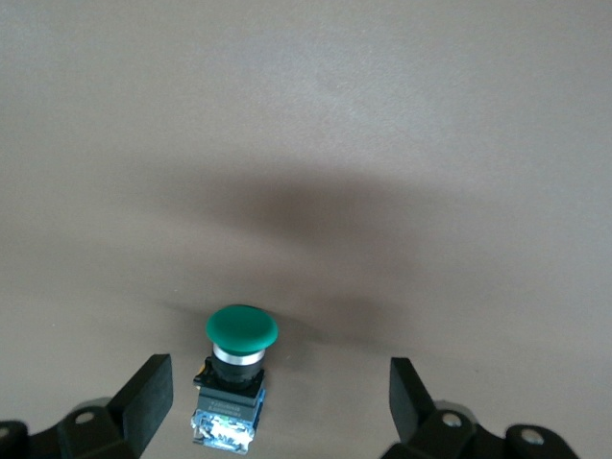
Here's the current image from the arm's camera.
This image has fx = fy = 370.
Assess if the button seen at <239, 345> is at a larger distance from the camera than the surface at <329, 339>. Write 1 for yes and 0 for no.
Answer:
0
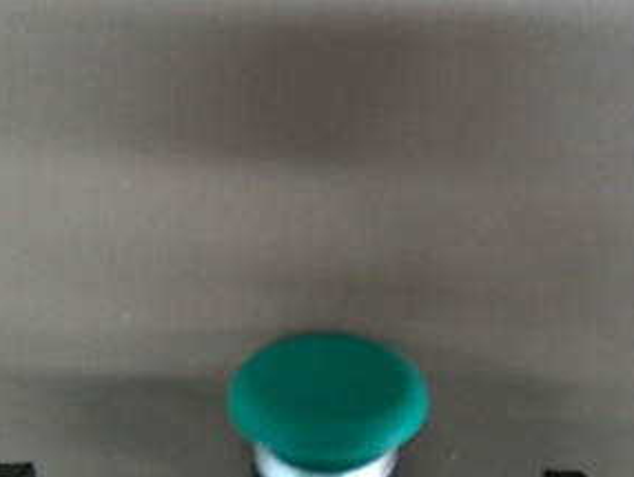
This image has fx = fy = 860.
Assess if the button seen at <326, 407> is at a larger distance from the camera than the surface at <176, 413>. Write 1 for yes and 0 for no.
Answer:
0
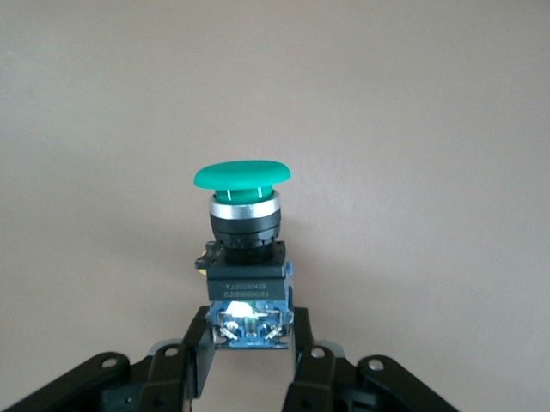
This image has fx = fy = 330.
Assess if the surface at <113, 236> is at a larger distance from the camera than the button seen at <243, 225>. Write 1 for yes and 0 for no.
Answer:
1
